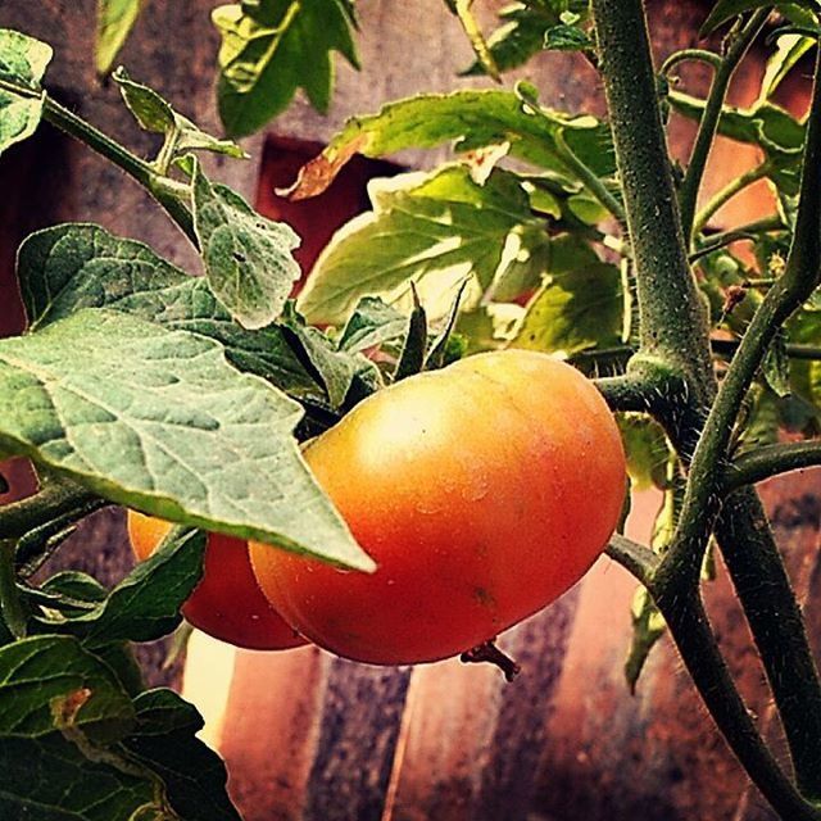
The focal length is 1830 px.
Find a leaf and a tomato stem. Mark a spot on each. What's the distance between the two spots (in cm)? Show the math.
Leaf: pixel (467, 134), depth ~ 48.2 cm
Tomato stem: pixel (491, 658), depth ~ 33.9 cm
Gap across the image ~ 11.9 cm
Depth gap = 48.2 - 33.9 = 14.3 cm
Total distance = sqrt(gap across the image**2 + depth gap**2) = sqrt(11.9**2 + 14.3**2) = 18.6 cm
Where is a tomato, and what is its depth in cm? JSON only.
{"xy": [456, 507], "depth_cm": 29.2}
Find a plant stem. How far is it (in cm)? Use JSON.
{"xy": [712, 121], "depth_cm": 43.7}
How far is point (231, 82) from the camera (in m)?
0.531
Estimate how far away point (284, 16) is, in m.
0.530
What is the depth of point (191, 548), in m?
0.310
